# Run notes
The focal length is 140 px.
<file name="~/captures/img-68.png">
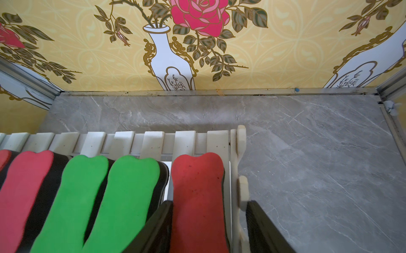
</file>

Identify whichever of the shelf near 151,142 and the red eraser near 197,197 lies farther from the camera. the shelf
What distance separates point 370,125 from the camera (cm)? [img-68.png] around 39.6 centimeters
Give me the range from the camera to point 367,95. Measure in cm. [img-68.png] around 43.0 centimeters
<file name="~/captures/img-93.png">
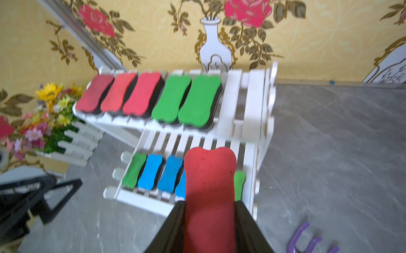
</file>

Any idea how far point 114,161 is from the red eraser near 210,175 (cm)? around 55.5 centimeters
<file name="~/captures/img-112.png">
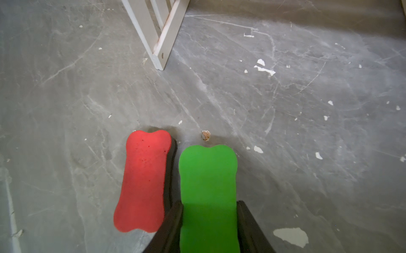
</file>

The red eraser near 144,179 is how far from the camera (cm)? around 10.7 centimeters
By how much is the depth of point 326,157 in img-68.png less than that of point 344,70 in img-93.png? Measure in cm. 8.4 centimeters
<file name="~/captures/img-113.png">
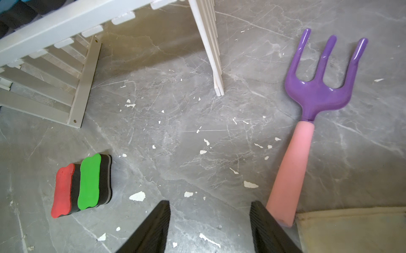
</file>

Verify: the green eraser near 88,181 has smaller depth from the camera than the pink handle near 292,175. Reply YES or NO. NO
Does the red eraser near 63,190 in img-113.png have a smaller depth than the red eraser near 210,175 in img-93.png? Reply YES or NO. NO
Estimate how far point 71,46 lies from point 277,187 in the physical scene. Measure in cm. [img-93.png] around 85.2 centimeters
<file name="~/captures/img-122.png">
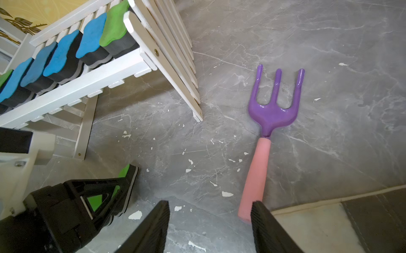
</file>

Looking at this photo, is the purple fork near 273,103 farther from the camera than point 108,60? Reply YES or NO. YES
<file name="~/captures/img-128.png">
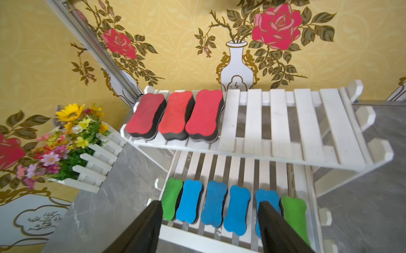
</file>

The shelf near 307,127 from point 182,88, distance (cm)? around 56.0 centimeters
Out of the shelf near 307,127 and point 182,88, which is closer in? the shelf near 307,127
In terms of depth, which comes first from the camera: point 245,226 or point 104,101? point 245,226
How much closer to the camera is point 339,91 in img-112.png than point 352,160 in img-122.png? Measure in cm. 2.7 centimeters
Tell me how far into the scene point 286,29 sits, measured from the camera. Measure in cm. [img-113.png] around 22.0 centimeters
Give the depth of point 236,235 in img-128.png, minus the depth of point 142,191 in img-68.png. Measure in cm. 13.7 centimeters
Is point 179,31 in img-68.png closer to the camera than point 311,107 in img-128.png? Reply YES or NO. NO
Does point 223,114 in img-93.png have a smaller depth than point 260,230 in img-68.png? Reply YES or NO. NO
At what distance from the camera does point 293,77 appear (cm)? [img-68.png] around 44.9 centimeters
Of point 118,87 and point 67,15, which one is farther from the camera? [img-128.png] point 118,87
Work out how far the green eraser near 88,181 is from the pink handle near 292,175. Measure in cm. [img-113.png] around 27.1 centimeters
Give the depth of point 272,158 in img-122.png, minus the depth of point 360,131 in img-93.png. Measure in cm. -19.2 centimeters
